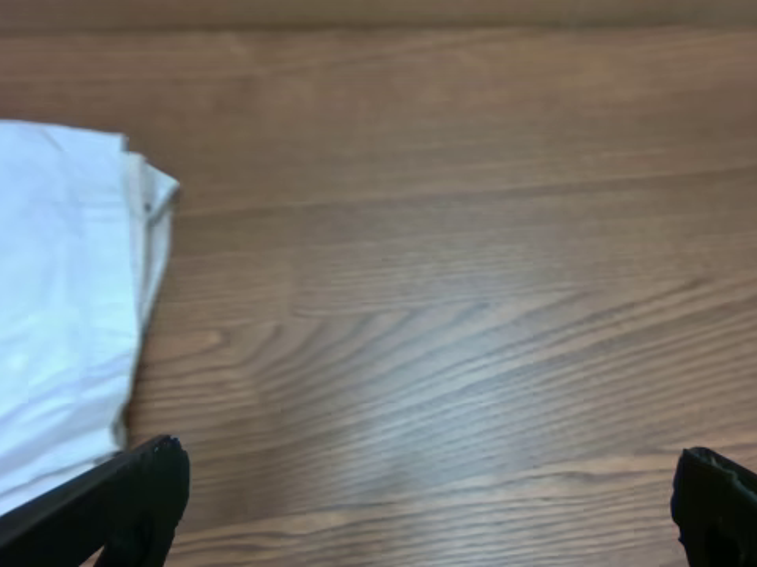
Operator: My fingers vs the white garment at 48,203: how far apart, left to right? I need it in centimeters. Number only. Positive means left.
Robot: 23.0
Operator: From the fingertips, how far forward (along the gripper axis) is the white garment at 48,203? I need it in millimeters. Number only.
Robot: 222
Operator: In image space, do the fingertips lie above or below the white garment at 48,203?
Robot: below
